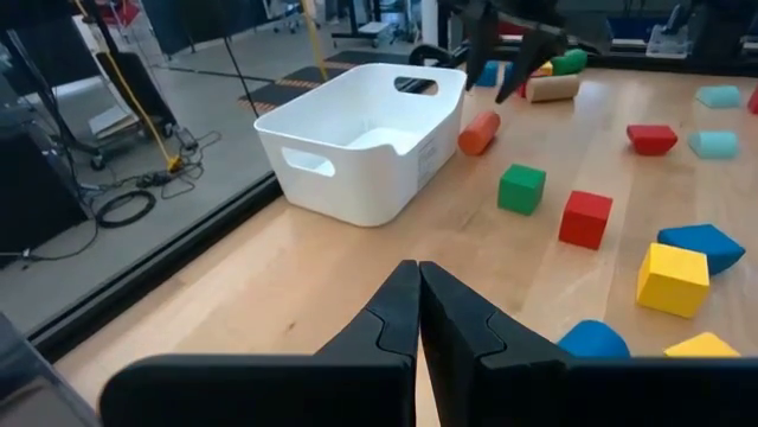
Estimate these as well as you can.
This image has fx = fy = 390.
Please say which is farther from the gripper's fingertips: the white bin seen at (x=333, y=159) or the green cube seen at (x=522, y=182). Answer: the green cube
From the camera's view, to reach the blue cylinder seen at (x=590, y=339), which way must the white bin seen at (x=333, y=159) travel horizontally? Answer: right
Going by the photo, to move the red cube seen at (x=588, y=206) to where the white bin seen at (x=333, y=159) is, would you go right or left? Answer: left
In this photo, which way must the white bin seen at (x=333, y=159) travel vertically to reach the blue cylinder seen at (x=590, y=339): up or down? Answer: down
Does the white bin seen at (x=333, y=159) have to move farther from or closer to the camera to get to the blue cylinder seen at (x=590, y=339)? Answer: closer
